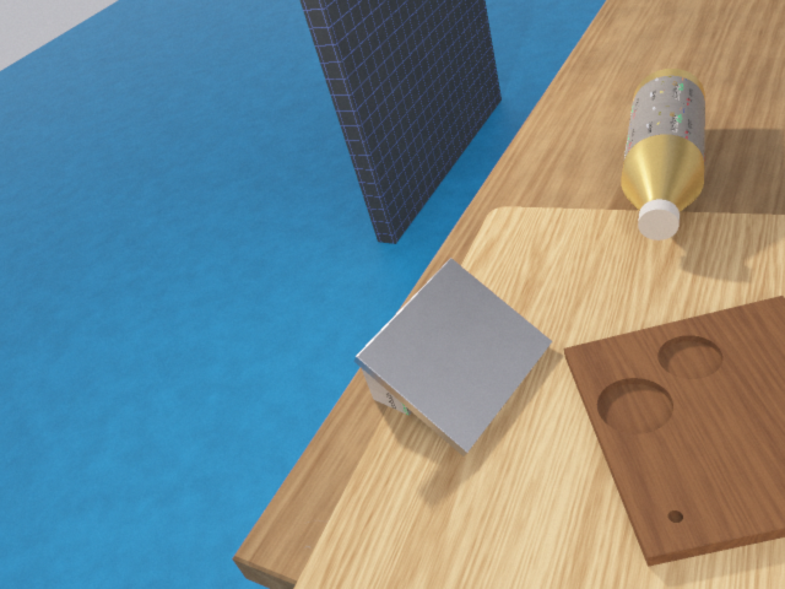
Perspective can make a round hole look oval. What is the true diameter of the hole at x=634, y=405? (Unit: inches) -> 1.9
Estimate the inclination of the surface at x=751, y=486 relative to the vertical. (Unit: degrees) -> 90
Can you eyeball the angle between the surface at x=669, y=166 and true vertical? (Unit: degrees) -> 60
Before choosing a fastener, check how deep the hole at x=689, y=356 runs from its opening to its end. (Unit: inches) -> 0.2
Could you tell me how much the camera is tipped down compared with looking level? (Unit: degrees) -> 38
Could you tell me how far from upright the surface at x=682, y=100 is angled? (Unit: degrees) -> 64
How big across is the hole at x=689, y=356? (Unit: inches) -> 1.6
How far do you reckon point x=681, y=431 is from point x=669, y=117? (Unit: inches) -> 11.7
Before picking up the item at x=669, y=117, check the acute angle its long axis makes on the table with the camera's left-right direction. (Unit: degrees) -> 72
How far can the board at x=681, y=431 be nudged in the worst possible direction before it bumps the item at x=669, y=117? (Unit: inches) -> 3.1
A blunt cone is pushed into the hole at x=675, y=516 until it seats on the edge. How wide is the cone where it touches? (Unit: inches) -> 0.3
